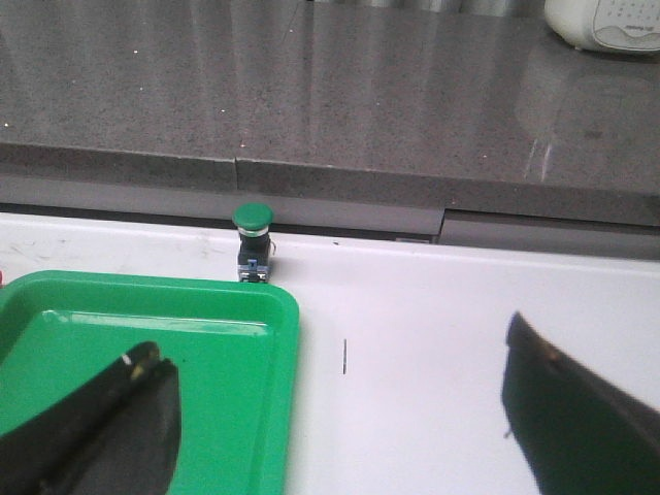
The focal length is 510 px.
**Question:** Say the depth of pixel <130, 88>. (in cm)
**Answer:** Pixel <130, 88> sits about 63.4cm away.

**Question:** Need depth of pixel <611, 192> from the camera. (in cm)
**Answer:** Roughly 52.1cm.

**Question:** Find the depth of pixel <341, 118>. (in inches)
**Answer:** 24.0in or so.

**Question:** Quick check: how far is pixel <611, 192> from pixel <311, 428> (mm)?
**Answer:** Roughly 379mm.

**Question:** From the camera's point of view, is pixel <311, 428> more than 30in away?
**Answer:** no

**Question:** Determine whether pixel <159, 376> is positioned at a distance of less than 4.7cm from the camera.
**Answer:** no

